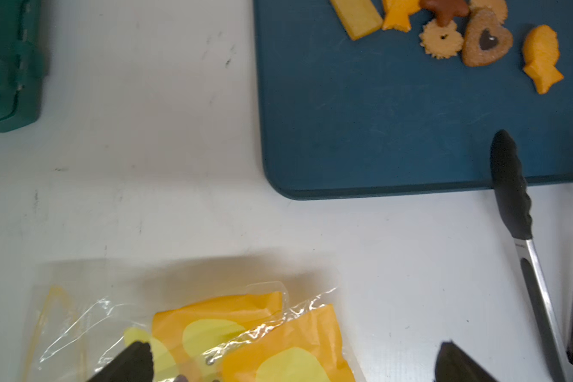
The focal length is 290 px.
Q1. Which way is the blue tray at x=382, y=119 from the fingertips, left or right, and how far?
A1. 8.7 cm right

Q2. In the eye-in-hand camera, how far vertically is the blue tray from the gripper's approach line?
A2. 2.2 cm up

Q3. Would a 10 cm advance of the TCP along its approach vector fall short of the blue tray? Answer yes or no.
A3. yes

